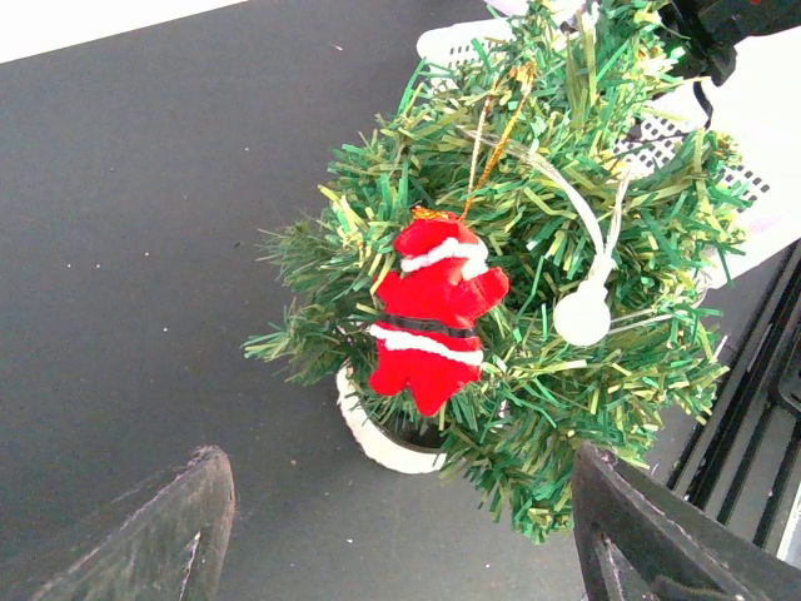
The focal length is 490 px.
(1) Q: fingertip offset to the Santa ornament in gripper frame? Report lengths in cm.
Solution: Shift 1.1cm to the right, 1.8cm up and 4.9cm forward.
